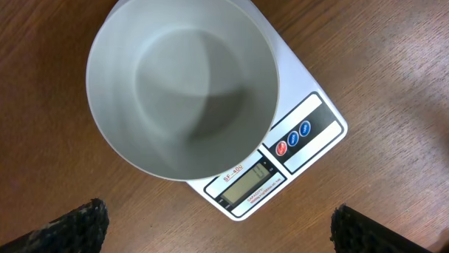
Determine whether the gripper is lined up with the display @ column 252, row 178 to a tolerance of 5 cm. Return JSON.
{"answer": false}
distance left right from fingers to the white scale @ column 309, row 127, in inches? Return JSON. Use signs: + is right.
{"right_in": 3.2}
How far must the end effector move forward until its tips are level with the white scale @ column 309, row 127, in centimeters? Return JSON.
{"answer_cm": 13.6}
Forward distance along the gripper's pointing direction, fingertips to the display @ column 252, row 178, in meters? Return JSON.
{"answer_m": 0.125}
